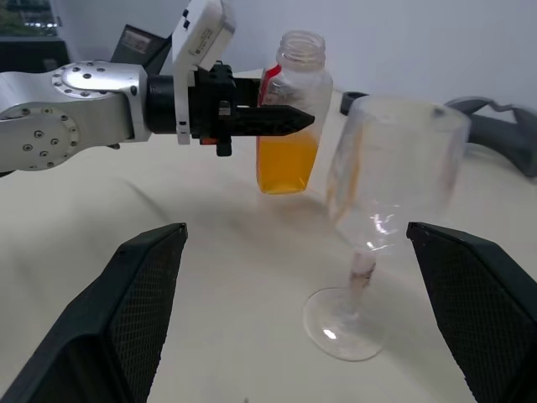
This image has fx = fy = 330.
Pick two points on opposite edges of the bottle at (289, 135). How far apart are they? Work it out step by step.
Physical size ≈ 16.4 cm
Endpoints: (281, 193), (304, 31)
Apparent size = √((304 − 281)² + (193 − 31)²) = 164 px
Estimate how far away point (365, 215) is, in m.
0.18
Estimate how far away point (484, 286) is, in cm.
6.9
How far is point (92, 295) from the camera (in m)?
0.06
